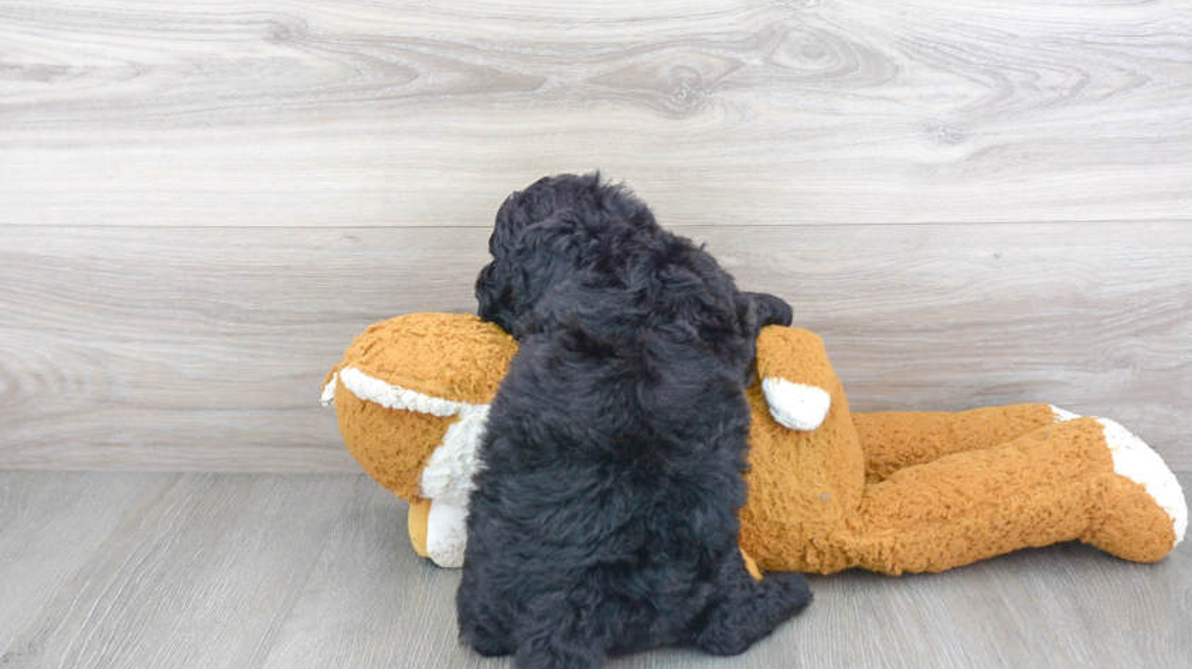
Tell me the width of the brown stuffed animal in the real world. 164 millimetres
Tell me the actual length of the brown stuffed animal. 600 millimetres
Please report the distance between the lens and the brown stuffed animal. 840 millimetres
